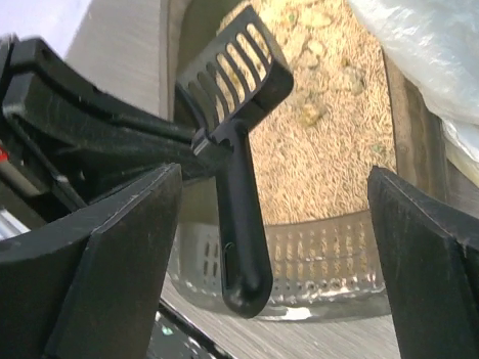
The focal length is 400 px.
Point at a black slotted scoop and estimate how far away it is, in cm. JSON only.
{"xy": [238, 79], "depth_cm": 29.6}
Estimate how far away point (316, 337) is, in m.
0.358
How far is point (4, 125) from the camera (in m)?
0.169
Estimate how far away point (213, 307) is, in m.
0.333
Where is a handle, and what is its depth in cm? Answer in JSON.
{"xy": [248, 278], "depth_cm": 15.5}
